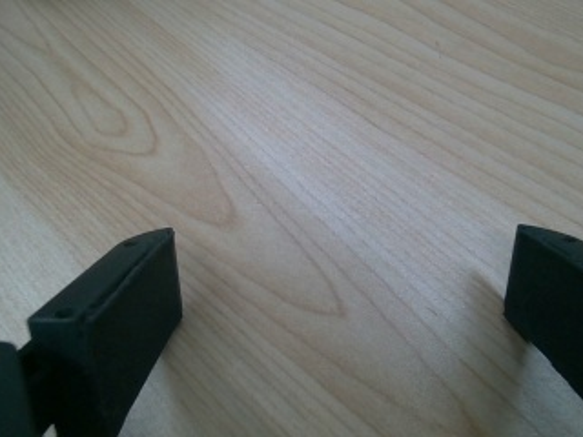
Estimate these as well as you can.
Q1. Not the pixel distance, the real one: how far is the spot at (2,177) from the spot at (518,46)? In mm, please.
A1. 184mm

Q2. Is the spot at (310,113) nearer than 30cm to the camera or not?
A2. Yes

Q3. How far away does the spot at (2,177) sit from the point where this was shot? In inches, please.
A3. 4.9in

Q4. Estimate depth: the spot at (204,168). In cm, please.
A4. 12.4cm

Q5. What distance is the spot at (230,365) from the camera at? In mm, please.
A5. 96mm

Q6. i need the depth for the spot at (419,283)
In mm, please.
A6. 104mm

